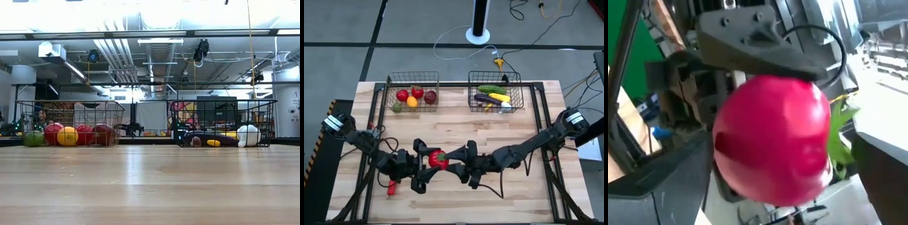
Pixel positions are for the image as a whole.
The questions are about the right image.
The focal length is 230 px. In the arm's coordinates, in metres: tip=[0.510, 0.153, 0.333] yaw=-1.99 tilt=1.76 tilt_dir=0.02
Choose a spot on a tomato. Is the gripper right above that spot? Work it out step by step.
Tomato: at (771, 141)
Going straight down, the gripper lands at: (737, 168)
Offset right in the image ≈ -0.005 m, ignoring height (the point only appears right of the landing spot because of the viewpoint)
Offset up in the image ≈ -0.013 m, ignoring height (the point only appears above the landing spot because of the viewpoint)
Image right, in the arm's axes = (cos(yaw), sin(yaw)) = (cos(-1.99), sin(-1.99)) = (-0.407, -0.913)
Image up, in the arm's axes = (-sin(yaw), cos(yaw)) = (0.913, -0.407)
Move = offset right * image right + offset up * image up = -0.005 * (-0.407, -0.913) + (-0.013) * (0.913, -0.407) = (-0.010, 0.010) m
Target = tip + move = (0.510, 0.153) + (-0.010, 0.010) = (0.500, 0.163) m
Distance to move = sqrt((-0.010)^2 + 0.010^2) = 0.014 m
Lined up (within 0.02 m)? 0.014 < 0.02, so yes
